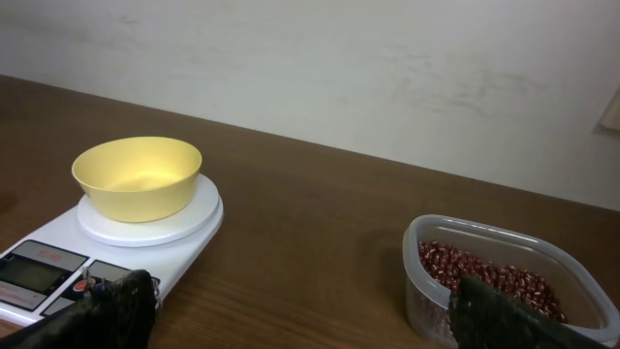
Vertical direction of the bowl at pixel [134, 173] from the scale at pixel [82, 240] in the frame: up
From the camera's view, the hand is located, with respect to the scale at pixel [82, 240], on the right.
To avoid the bowl at pixel [134, 173], the gripper should sidestep right.
